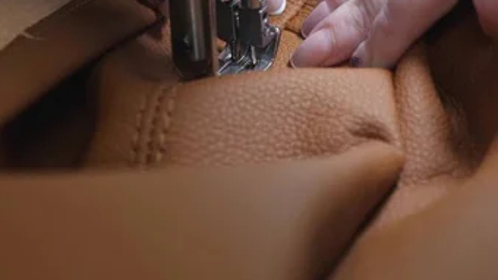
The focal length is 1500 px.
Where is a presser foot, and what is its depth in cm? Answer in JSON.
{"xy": [249, 56], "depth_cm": 47.7}
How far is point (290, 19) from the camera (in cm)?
50.8
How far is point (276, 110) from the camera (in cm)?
42.2
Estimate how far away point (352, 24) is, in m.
0.471
